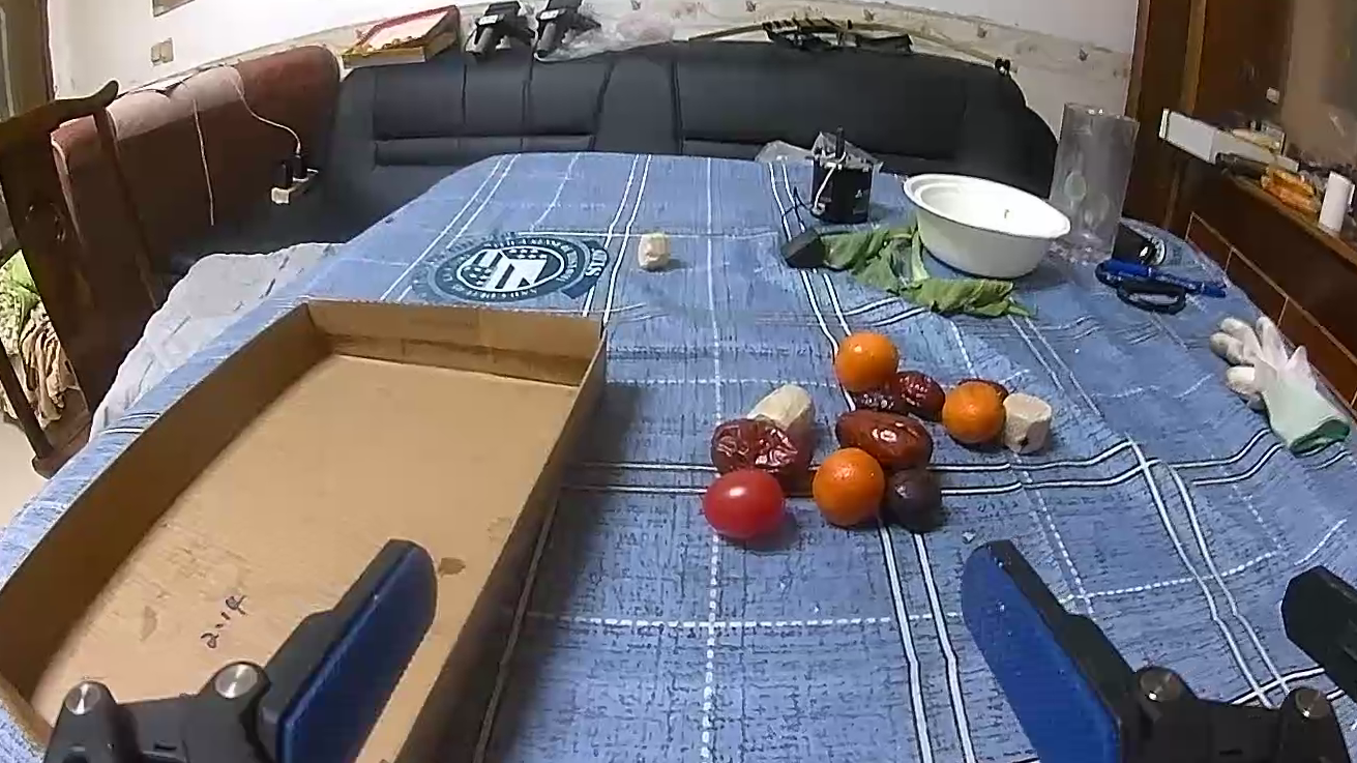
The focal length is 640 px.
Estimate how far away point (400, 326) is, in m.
0.33
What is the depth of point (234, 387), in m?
0.28
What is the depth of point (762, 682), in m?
0.19
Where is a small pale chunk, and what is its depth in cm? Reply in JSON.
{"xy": [653, 252], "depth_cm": 45.8}
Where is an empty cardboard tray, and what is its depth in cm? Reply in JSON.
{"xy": [313, 465], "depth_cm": 26.2}
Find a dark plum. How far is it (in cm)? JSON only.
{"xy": [911, 497], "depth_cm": 24.6}
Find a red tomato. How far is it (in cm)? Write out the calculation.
Location: (746, 505)
Edges: (702, 507), (786, 507)
Span in pixels = 786 − 702 = 84 px
True span ≈ 3.2 cm
Depth = focal length × true span / span in pixels = 640 × 3.2 / 84 = 24.4 cm
